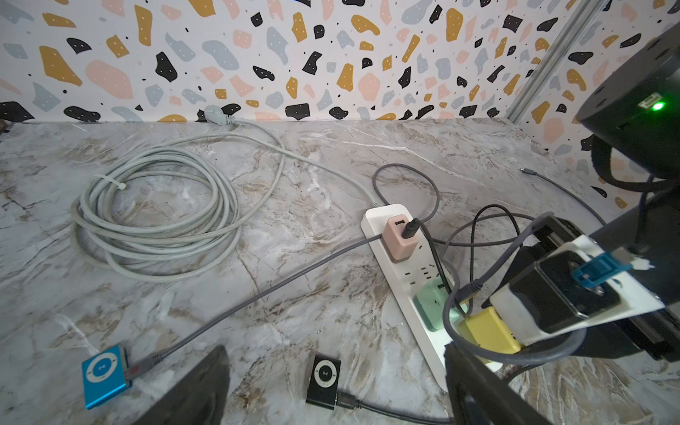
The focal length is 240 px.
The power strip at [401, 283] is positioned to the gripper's right.
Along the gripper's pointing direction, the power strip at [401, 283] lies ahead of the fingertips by 17.0 cm.
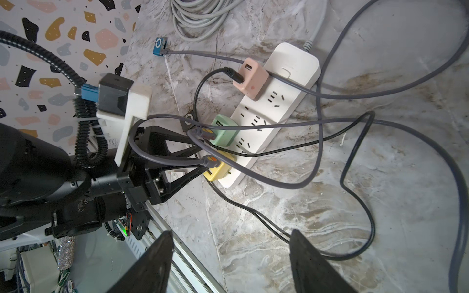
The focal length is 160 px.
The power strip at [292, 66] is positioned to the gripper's right.
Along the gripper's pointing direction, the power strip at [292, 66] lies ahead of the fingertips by 19.6 cm.
